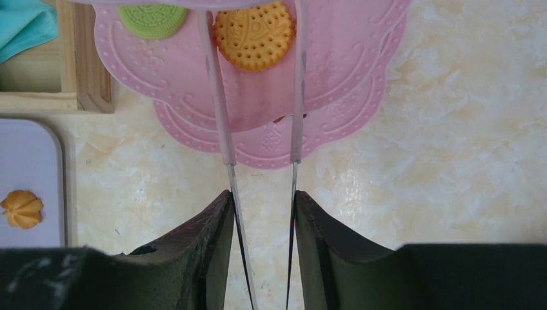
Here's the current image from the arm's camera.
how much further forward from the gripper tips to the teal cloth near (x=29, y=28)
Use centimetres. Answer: 20.0 cm
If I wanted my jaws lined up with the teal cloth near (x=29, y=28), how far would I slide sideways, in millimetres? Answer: left 243 mm
